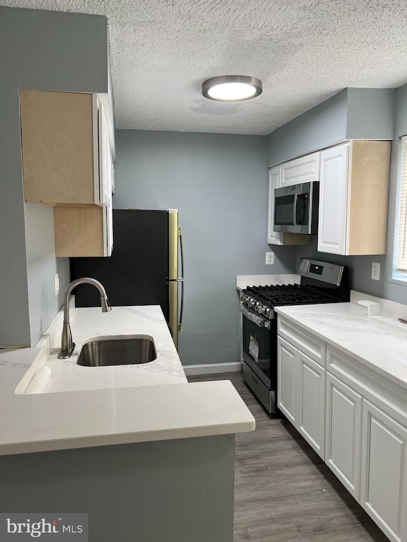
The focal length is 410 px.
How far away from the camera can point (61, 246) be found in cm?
233

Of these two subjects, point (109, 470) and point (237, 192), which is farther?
point (237, 192)

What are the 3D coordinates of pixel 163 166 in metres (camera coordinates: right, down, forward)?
(-0.38, -0.99, 3.86)

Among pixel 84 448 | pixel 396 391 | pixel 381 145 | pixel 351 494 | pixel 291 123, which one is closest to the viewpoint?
pixel 84 448

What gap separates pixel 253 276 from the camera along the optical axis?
415 centimetres

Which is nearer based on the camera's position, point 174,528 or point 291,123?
point 174,528

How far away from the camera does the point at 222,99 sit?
8.71 feet

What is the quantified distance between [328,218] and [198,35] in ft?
5.16

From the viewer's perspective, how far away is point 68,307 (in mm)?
1953

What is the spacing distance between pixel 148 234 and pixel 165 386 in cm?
206

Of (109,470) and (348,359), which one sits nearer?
(109,470)

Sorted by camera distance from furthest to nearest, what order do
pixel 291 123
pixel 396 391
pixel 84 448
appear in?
pixel 291 123
pixel 396 391
pixel 84 448

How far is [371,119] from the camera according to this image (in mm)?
2617

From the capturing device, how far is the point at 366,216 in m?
2.74

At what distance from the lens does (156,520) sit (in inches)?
45.9

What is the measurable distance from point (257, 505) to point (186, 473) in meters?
1.32

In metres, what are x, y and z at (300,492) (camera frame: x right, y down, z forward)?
(0.56, 1.27, 2.34)

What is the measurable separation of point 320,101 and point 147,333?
2.02 meters

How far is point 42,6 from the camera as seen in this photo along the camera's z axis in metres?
1.57

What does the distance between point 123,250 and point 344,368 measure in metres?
1.90

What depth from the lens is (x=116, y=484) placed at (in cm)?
115

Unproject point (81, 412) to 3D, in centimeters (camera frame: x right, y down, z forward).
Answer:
(-35, 41, 118)

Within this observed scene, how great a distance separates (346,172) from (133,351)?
178cm
